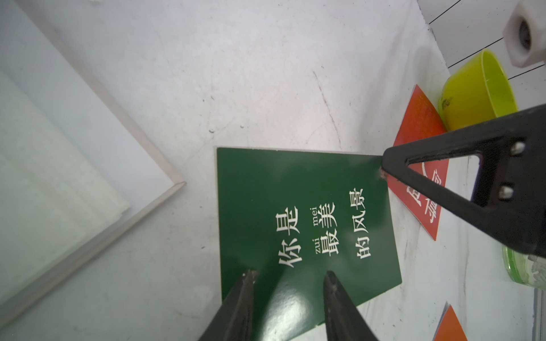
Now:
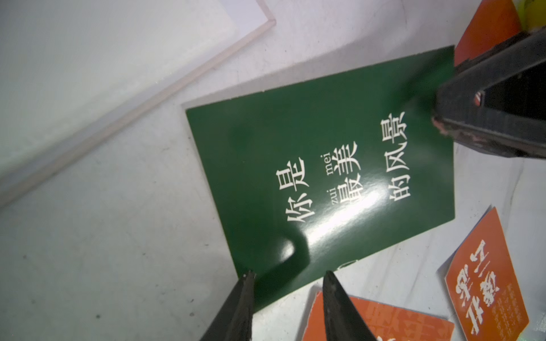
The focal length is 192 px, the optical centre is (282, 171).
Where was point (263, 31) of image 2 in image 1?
[169, 197]
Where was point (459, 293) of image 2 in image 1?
out of view
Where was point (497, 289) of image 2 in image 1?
out of view
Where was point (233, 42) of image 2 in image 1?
[124, 224]
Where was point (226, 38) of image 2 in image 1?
[113, 222]
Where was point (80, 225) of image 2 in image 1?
out of view
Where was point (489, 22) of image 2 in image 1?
[417, 122]
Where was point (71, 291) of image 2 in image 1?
out of view
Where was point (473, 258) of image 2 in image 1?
out of view
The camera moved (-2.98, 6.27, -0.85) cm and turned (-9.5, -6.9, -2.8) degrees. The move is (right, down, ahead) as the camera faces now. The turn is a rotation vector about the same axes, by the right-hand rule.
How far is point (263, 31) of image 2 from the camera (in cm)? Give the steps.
Same point in image 1: (169, 197)
Lens distortion: small, but non-square pixels can throw off triangulation
Estimated depth ~ 10.0 cm
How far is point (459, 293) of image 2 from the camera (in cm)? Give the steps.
Same point in image 1: out of view, so can't triangulate
Estimated depth ~ 16.3 cm
